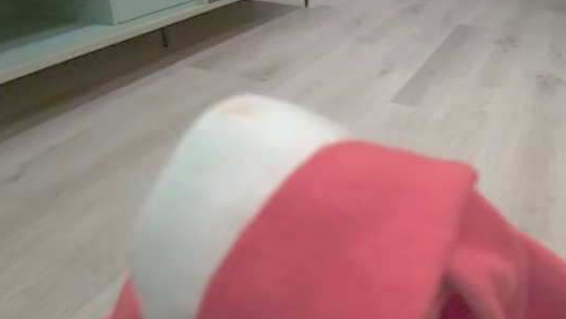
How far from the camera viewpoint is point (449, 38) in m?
2.47

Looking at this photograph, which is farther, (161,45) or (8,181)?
(161,45)

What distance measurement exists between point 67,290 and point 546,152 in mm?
1192

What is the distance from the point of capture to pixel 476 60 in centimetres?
216.1

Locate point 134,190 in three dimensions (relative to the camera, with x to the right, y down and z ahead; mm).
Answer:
(-324, 72, 1226)

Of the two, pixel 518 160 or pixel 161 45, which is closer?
pixel 518 160

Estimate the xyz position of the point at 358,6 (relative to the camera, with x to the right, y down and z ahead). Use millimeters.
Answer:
(412, -801, 2961)

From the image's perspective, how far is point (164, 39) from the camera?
226.7cm

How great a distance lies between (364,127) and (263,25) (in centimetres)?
119.3

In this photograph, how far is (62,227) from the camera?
1095mm

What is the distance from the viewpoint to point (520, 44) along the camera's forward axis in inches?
94.21

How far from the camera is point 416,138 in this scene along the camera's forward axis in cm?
146.1

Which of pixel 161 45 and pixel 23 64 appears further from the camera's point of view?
pixel 161 45

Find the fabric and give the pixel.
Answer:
(348, 284)

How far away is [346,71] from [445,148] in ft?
2.23

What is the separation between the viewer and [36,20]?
1.75m

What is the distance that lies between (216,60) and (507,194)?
125.5cm

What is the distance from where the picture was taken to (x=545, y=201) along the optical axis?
1.15 meters
